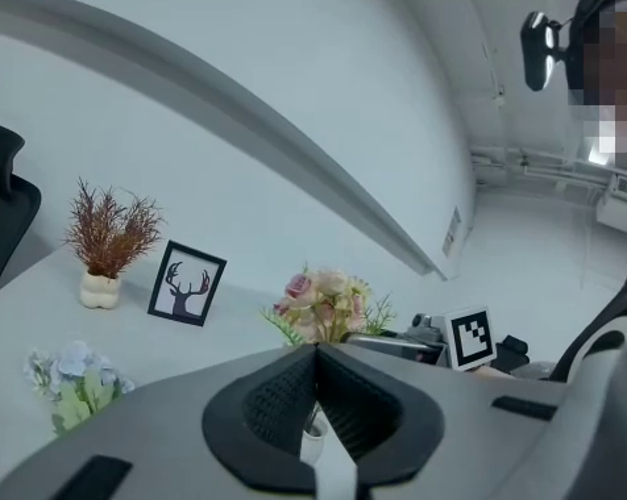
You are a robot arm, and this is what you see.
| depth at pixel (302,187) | 96.1 centimeters |
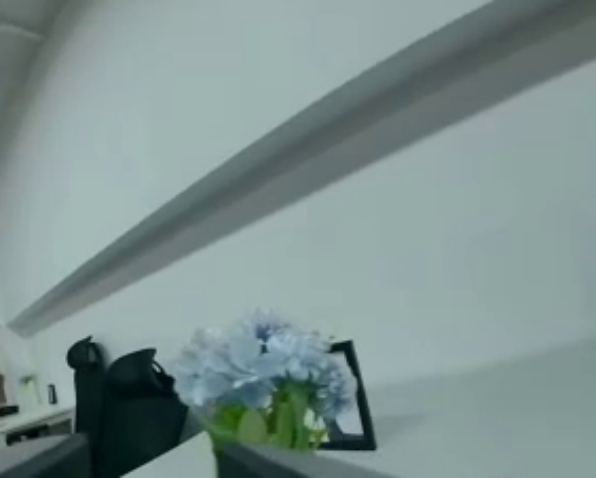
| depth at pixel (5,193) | 168.0 centimeters |
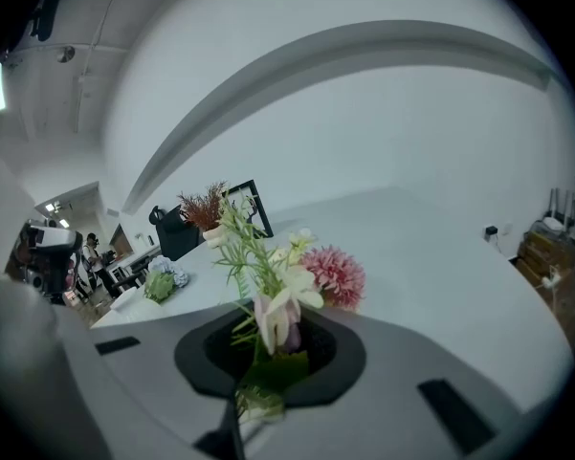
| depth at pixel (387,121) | 48.4 centimeters |
